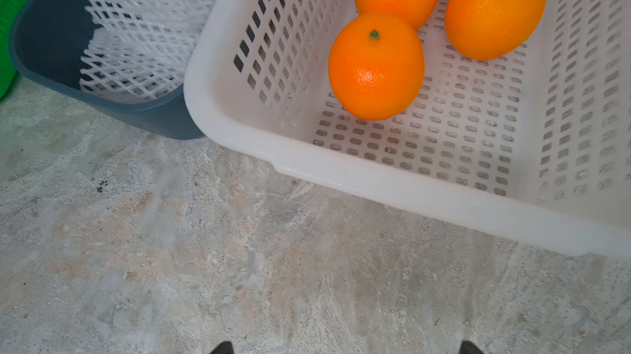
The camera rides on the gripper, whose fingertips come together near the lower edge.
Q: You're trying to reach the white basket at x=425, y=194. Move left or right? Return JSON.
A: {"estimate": "right"}
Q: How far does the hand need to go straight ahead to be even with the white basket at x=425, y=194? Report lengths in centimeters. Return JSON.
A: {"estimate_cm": 4.9}
